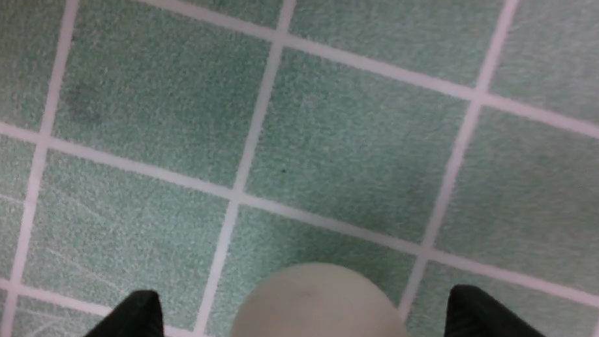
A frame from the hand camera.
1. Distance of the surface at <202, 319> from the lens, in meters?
0.149 m
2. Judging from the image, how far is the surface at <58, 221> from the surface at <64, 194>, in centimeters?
0.7 cm
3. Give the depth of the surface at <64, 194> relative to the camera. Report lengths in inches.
5.6 in
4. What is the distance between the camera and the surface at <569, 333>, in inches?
5.8 in
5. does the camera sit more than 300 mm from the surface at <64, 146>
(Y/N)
N
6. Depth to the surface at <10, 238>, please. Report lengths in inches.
5.7 in
